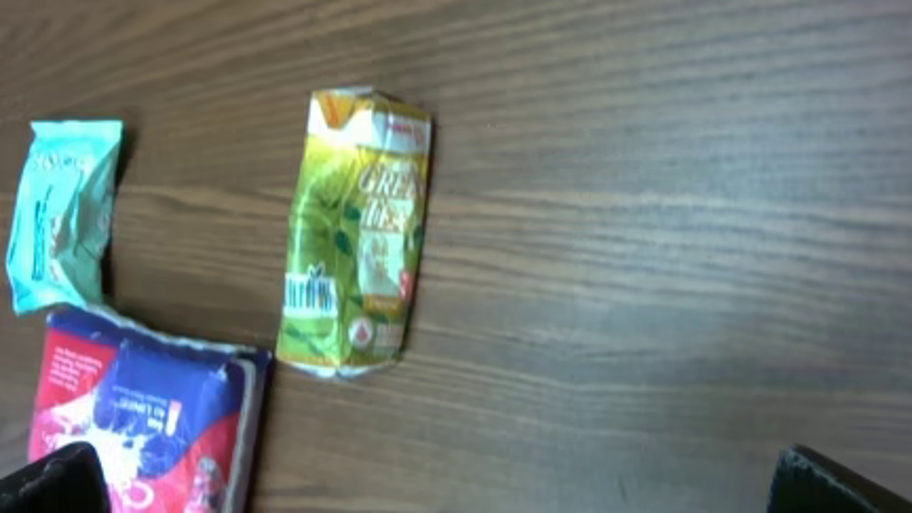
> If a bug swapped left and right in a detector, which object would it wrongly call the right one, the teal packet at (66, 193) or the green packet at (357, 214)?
The teal packet.
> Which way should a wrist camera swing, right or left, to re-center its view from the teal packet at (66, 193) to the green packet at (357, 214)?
Right.
